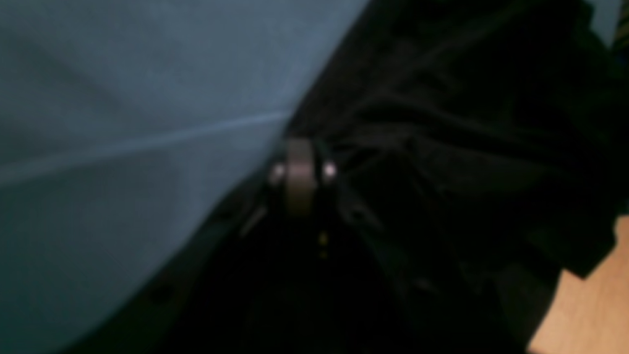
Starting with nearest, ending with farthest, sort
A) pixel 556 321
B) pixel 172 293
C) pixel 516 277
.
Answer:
pixel 172 293 → pixel 516 277 → pixel 556 321

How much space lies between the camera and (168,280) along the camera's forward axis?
0.064 m

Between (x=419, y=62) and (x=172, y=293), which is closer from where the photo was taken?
(x=172, y=293)

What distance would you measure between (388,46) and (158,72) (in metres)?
0.128

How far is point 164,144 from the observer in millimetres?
162

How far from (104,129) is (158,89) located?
0.105ft

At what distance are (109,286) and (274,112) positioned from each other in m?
0.115

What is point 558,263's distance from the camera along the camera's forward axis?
19.8cm

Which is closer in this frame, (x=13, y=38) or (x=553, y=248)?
(x=13, y=38)

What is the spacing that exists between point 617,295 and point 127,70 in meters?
1.455

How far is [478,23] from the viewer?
0.215 m

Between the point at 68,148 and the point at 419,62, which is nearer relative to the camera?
the point at 68,148

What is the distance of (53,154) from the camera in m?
0.141

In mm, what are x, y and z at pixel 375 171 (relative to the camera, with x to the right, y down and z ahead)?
(27, -2, 153)

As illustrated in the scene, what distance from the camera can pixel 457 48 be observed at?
203mm

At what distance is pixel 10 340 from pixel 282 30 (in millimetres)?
194

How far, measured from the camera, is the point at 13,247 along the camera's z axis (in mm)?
131

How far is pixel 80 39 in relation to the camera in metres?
0.153

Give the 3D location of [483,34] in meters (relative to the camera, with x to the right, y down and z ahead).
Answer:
(0.100, -0.084, 0.207)

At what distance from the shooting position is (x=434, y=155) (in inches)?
6.65

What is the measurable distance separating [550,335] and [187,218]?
3.931ft

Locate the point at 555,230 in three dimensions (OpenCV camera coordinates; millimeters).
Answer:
(139, 31, 198)

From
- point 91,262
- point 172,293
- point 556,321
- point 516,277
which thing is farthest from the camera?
point 556,321
